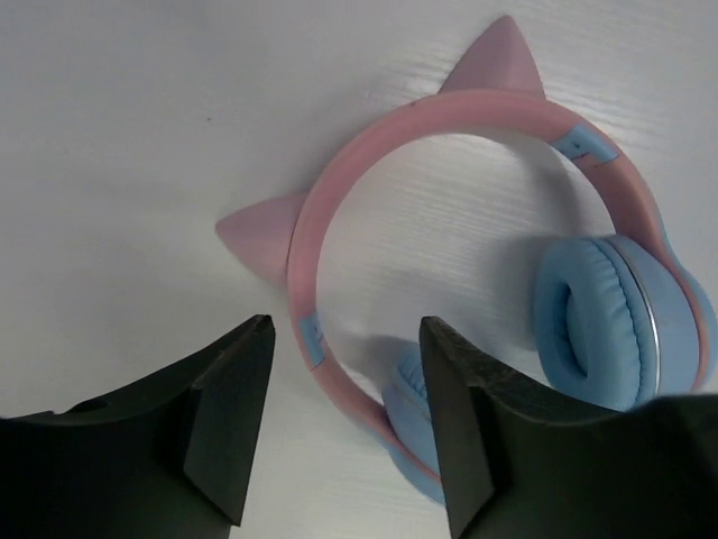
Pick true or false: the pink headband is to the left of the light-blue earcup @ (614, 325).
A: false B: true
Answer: B
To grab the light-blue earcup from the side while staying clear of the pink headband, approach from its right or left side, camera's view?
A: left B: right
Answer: B
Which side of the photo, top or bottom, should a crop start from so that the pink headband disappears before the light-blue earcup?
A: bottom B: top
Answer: B
